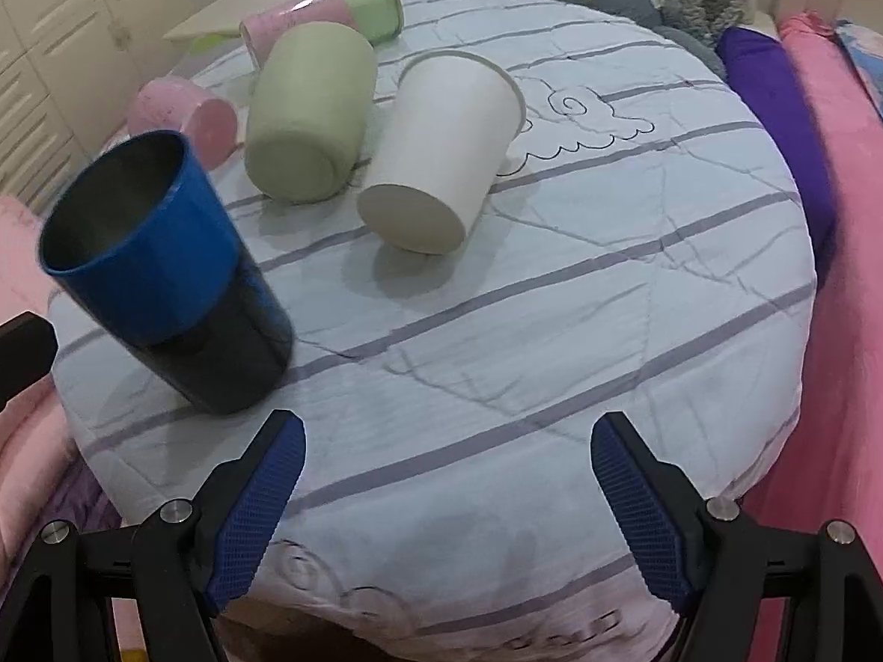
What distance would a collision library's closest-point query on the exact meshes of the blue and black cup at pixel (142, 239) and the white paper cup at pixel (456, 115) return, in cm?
5.4 cm.

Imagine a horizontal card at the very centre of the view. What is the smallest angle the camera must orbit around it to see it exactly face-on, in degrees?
30 deg.

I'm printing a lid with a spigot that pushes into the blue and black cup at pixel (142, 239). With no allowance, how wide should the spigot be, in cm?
6.2 cm.

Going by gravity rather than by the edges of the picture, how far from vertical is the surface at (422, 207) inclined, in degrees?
3 deg.

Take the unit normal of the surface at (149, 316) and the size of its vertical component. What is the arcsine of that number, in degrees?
2 deg.

